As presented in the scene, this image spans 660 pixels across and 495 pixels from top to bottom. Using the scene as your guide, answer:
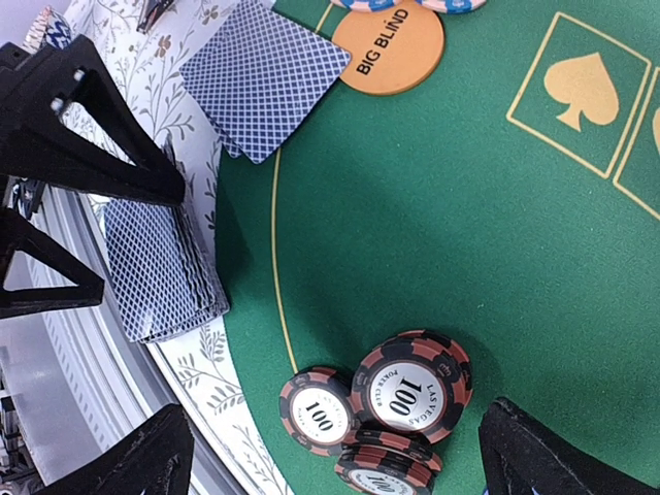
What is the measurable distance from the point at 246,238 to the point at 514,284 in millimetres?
114

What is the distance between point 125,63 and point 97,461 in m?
0.277

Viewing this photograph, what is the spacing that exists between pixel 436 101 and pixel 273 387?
140 millimetres

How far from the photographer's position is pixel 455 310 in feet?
0.388

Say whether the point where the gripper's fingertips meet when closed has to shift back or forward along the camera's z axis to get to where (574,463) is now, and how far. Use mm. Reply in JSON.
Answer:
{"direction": "back", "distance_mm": 41}

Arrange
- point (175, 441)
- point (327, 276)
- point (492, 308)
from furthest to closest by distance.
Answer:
point (327, 276), point (492, 308), point (175, 441)

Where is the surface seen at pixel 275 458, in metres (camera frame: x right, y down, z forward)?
(-0.028, 0.106, 0.152)

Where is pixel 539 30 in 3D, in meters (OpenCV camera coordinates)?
(0.080, -0.083, 0.101)

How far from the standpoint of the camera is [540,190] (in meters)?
0.105

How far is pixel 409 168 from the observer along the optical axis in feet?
0.412

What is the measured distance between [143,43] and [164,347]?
21.9 cm

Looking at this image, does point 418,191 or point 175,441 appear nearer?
point 175,441

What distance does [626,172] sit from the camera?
90 mm

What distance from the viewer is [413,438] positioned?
106 mm

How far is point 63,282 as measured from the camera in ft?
0.852

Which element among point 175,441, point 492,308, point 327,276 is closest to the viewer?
point 175,441

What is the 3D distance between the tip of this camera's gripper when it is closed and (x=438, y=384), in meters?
0.036

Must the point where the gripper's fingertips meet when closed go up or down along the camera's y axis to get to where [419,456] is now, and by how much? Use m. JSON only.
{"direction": "down", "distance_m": 0.019}

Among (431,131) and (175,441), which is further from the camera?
(431,131)

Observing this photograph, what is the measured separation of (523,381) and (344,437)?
0.068 metres

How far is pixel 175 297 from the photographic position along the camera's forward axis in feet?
0.491

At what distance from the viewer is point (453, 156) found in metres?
0.119

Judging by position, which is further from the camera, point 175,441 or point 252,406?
point 252,406

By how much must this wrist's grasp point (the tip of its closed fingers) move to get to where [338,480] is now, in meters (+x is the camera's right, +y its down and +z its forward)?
(0.002, 0.056, 0.044)

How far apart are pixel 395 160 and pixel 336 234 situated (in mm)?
37

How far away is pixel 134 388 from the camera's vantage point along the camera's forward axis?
0.209 meters

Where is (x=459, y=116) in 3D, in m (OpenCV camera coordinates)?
(0.047, -0.047, 0.117)
